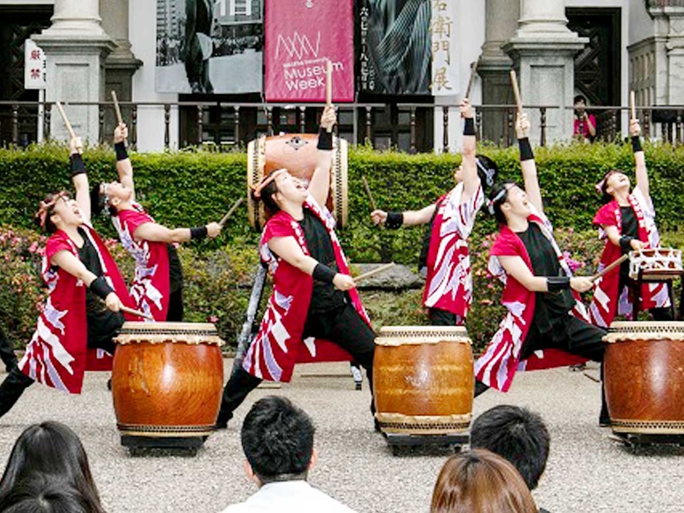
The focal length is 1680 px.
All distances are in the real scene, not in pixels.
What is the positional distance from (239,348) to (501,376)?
1.85m

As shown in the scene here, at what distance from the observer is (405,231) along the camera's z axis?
1582 centimetres

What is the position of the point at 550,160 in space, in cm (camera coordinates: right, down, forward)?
(203, -93, 1631)

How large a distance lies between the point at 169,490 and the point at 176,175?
8.40m

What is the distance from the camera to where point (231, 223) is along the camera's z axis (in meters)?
16.0

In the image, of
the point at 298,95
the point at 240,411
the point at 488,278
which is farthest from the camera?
the point at 298,95

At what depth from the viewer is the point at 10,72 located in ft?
70.7

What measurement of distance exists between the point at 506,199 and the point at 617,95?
11.6 metres

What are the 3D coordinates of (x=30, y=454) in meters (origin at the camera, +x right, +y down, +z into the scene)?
(-0.92, 0.58, 4.93)

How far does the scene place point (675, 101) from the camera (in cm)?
2009

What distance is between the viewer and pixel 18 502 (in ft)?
14.8

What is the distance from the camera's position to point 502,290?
14.3 m

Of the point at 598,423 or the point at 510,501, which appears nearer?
the point at 510,501

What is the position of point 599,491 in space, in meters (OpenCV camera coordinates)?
(1.23, 1.12, 8.02)

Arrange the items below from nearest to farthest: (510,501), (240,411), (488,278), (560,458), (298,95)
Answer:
(510,501) → (560,458) → (240,411) → (488,278) → (298,95)

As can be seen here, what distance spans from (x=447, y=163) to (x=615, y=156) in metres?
1.65

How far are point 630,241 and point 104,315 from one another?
153 inches

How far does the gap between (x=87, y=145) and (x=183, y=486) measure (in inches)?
365

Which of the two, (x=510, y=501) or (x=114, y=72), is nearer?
(x=510, y=501)

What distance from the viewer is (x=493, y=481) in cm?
438

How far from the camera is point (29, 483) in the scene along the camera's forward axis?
469 cm

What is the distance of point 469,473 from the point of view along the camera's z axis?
4.42 metres

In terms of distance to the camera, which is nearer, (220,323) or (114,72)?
(220,323)
